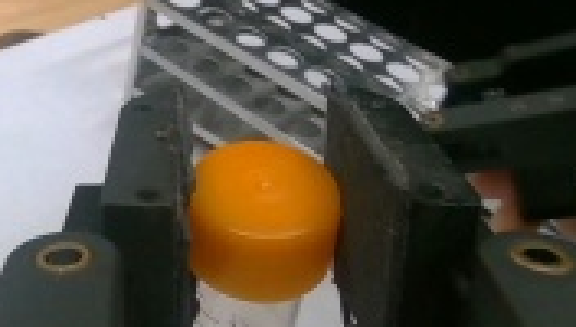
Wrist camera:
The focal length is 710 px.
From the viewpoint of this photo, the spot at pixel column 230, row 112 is 39 centimetres away.
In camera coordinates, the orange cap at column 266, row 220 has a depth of 9 centimetres.
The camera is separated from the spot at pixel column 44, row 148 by 37 centimetres.
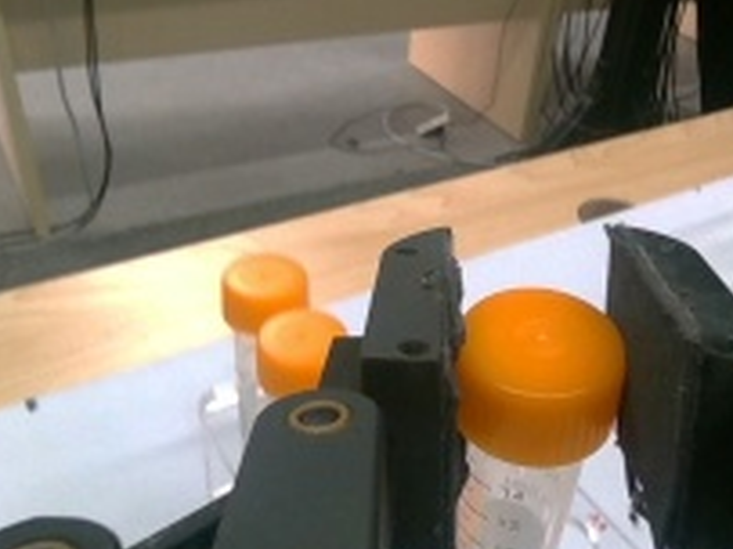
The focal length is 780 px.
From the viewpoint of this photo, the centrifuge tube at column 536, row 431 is 8 centimetres away.
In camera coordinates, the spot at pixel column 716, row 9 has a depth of 141 centimetres.
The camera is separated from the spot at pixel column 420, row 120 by 211 centimetres.
